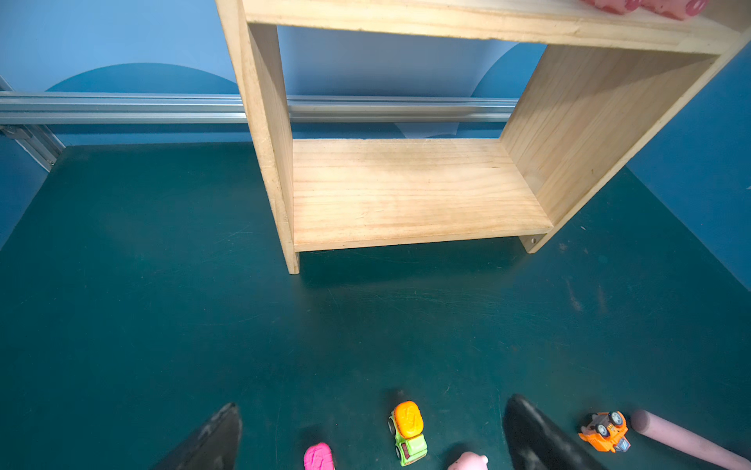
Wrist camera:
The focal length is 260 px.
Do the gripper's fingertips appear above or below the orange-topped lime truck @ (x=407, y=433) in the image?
above
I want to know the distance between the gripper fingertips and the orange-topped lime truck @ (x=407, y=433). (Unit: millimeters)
approximately 202 mm
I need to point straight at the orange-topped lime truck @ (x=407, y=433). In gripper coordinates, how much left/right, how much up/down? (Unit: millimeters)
40 mm right, 171 mm down
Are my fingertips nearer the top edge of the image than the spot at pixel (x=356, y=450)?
yes
